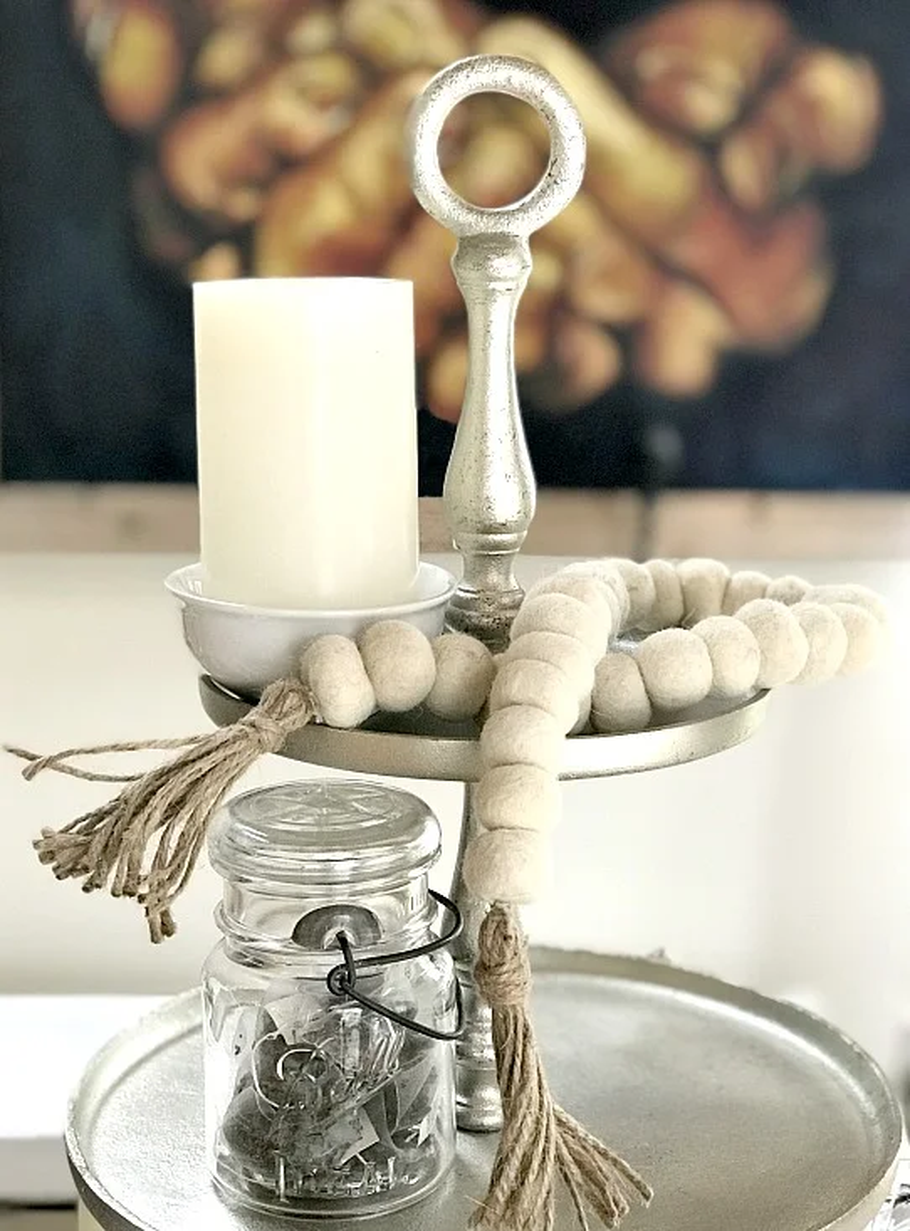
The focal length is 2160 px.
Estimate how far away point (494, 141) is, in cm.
119.5
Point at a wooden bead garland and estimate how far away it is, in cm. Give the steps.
Position in the image: (516, 694)
Edges: (39, 842), (872, 593)
Apparent size = sqrt((872 - 39)**2 + (842 - 593)**2) = 869 px
True size ~ 35.9 cm
Distance = focal length * true size / apparent size = 2160 * 35.9 / 869 = 89.2 cm
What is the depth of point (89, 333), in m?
1.227
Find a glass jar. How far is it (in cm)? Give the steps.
Position in the image: (314, 1028)
Edges: (324, 783), (331, 1213)
Apparent size = sqrt((331 - 324)**2 + (1213 - 783)**2) = 430 px
True size ~ 18.8 cm
Distance = focal length * true size / apparent size = 2160 * 18.8 / 430 = 94.4 cm
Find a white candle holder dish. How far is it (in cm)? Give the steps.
Position in the image: (282, 632)
Edges: (185, 639), (447, 605)
Apparent size = sqrt((447 - 185)**2 + (639 - 605)**2) = 264 px
True size ~ 11.1 cm
Distance = focal length * true size / apparent size = 2160 * 11.1 / 264 = 90.8 cm
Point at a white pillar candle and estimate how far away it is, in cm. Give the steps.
Position in the image: (306, 442)
Edges: (299, 281), (313, 607)
Apparent size = sqrt((313 - 299)**2 + (607 - 281)**2) = 326 px
True size ~ 13.6 cm
Distance = focal length * true size / apparent size = 2160 * 13.6 / 326 = 90.1 cm
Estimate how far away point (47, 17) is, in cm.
120.2
